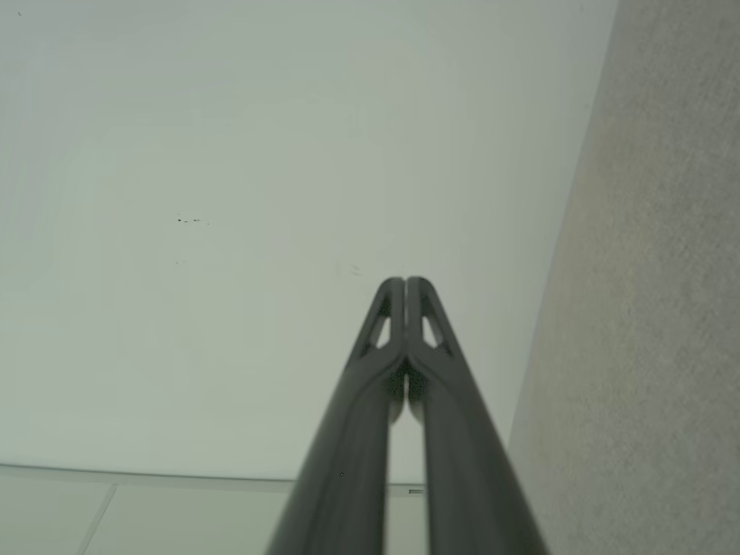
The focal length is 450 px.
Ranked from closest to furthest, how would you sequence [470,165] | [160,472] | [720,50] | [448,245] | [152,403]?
[720,50], [470,165], [448,245], [152,403], [160,472]

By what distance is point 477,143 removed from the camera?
1.866ft

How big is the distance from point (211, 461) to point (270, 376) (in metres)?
0.281

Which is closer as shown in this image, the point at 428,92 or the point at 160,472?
the point at 428,92

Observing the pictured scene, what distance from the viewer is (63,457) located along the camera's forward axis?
1.038 m

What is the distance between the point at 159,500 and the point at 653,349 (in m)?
1.029

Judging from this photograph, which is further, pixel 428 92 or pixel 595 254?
pixel 428 92

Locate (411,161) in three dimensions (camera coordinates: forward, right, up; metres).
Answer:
(0.594, 0.056, 0.159)

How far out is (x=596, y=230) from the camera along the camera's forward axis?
0.313 metres

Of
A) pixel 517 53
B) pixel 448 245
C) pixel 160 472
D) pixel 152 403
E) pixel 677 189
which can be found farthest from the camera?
pixel 160 472

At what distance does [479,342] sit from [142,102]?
2.106ft

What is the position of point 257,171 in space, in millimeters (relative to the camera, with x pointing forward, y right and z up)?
(629, -158, 150)

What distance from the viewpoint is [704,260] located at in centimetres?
19.2

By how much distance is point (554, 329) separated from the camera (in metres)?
0.411

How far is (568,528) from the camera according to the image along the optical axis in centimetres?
36.3

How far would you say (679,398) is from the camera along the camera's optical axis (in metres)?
0.210

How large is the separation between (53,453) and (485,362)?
989 millimetres

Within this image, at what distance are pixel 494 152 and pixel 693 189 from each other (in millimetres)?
395

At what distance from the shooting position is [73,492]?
0.962m

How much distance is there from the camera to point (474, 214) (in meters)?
0.635

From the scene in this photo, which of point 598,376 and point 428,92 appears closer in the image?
point 598,376

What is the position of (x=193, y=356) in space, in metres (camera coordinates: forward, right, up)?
(0.882, -0.341, -0.151)

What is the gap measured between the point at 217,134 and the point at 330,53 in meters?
0.193
